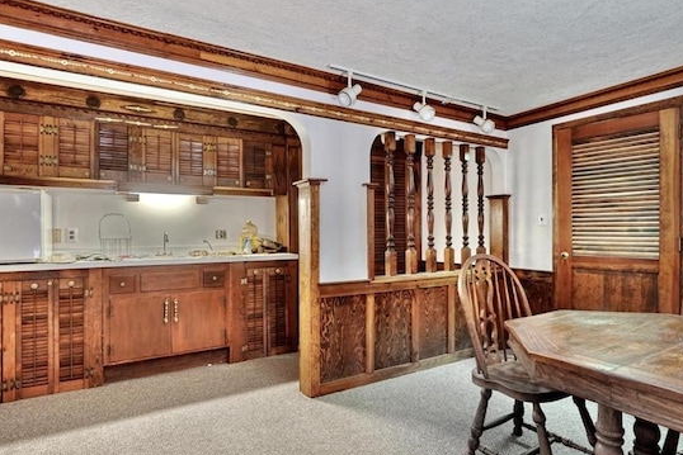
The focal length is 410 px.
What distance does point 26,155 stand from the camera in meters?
3.23

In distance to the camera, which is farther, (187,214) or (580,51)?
(187,214)

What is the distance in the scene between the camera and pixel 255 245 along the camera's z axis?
430cm

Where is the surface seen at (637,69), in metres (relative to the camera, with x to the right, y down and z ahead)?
(2.12, -1.13, 2.97)

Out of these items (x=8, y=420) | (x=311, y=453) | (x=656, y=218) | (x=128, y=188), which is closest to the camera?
(x=311, y=453)

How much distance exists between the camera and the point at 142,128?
145 inches

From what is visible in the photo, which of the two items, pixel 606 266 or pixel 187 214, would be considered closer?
pixel 606 266

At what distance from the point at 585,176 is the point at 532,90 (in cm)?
89

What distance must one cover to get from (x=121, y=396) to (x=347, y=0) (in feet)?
9.83

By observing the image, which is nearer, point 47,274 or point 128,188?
point 47,274

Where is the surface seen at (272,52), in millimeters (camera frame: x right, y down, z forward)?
(-445, -1125, 2702)

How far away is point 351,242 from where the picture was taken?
316 centimetres

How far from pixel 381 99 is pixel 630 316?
226 cm

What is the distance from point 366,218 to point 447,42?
1.35 metres

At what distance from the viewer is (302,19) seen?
7.43 feet

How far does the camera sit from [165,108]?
3.76 m

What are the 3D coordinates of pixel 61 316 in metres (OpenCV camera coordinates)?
(-2.09, 0.67, 3.07)

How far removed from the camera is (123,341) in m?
3.31

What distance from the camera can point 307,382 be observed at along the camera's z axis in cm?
293

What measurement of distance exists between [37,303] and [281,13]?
8.68 ft

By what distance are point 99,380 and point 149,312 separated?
0.61 metres

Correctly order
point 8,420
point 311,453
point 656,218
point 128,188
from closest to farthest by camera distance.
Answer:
point 311,453 < point 8,420 < point 656,218 < point 128,188

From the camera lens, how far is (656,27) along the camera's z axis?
236 centimetres
